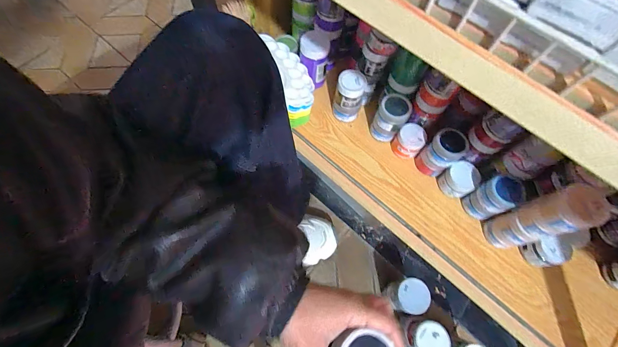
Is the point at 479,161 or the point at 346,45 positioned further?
the point at 346,45

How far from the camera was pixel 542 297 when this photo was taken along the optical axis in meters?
0.517

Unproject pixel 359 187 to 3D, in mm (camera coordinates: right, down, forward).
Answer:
(106, 30, 610)

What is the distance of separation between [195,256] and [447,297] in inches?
22.90

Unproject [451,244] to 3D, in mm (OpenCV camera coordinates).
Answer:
(275, 136, 555)

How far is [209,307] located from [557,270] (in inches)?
24.95

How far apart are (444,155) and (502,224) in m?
0.155

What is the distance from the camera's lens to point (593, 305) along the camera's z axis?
1.687ft

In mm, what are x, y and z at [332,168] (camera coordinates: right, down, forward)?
(51, -12, 624)

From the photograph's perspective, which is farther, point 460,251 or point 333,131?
point 333,131

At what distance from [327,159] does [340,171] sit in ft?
0.126

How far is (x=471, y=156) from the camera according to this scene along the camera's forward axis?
1.812 feet

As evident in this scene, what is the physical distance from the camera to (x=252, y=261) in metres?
0.233

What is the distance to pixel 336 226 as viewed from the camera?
67.0 cm

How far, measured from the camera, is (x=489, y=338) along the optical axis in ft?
1.944

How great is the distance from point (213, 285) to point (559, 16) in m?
0.313

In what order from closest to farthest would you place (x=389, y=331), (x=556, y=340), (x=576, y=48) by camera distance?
(x=576, y=48), (x=389, y=331), (x=556, y=340)

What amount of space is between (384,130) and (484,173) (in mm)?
204

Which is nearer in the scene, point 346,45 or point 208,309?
point 208,309

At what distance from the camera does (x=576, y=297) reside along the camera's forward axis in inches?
20.55

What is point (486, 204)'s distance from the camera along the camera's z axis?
51.9 cm

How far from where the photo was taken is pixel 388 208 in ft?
1.942

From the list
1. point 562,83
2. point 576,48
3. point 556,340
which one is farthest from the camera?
point 556,340
